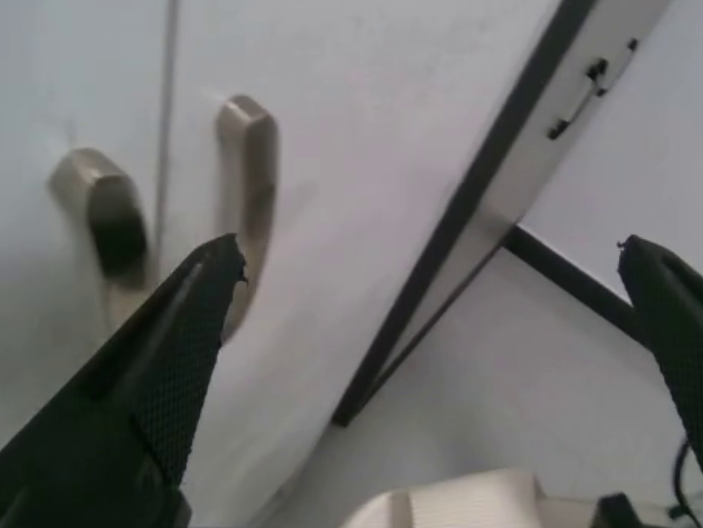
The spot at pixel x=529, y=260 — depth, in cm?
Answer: Depth: 136.6 centimetres.
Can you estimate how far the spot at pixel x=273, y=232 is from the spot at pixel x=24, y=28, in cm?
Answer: Roughly 14.9 centimetres.
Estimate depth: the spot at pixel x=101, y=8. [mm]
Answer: I'd say 129 millimetres.
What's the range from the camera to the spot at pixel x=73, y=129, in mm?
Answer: It's about 136 millimetres away.
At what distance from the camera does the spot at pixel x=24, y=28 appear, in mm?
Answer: It's about 116 millimetres away.
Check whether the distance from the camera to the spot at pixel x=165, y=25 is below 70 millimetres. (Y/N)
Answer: N
